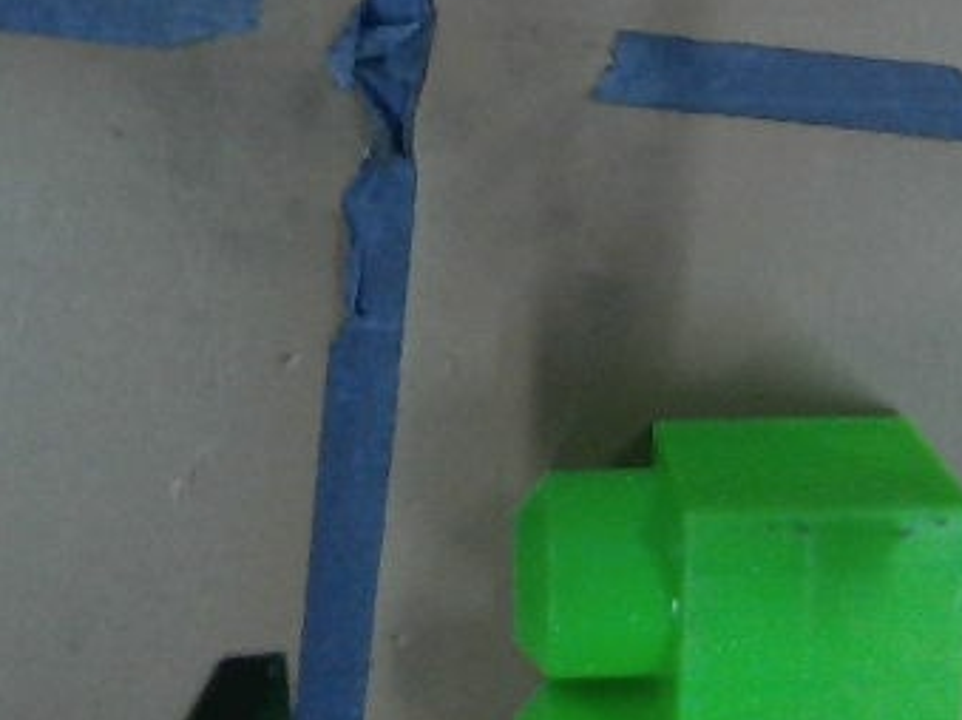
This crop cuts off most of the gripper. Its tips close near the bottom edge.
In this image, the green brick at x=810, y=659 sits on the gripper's right.
